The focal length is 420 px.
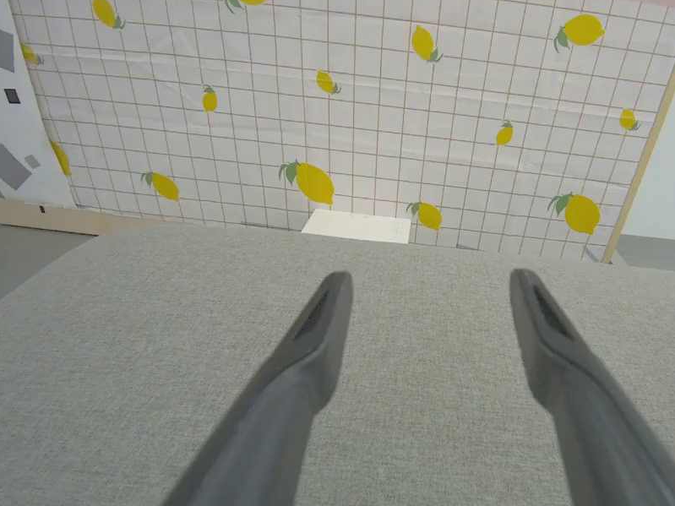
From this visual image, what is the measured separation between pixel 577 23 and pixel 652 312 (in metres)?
0.598

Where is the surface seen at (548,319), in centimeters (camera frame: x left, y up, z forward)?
(-5.0, -1.6, 9.2)

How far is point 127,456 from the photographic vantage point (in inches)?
8.76

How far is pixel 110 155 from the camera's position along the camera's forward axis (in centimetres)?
99.1

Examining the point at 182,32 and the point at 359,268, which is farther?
the point at 182,32

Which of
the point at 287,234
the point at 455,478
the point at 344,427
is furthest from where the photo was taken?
the point at 287,234

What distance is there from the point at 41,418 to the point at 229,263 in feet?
0.563

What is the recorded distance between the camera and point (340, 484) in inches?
7.87

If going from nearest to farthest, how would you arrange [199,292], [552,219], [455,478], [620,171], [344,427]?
1. [455,478]
2. [344,427]
3. [199,292]
4. [620,171]
5. [552,219]

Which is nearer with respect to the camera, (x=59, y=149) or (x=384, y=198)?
(x=384, y=198)

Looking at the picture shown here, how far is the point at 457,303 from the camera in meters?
0.318

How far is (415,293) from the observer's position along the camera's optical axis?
33.1 centimetres

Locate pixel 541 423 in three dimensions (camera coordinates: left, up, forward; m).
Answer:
(-0.116, -0.099, 0.220)

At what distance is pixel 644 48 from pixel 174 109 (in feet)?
2.992

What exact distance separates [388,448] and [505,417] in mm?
71

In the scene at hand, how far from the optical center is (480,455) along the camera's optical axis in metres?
0.206

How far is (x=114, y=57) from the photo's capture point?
2.846ft

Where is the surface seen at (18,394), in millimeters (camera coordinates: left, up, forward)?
(185, -83, 268)

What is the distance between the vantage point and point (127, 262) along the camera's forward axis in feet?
1.312

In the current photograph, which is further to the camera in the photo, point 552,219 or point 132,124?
point 132,124

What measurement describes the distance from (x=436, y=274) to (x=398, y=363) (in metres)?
0.118

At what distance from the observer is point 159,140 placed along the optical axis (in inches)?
37.29

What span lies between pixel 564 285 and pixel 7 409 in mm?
402
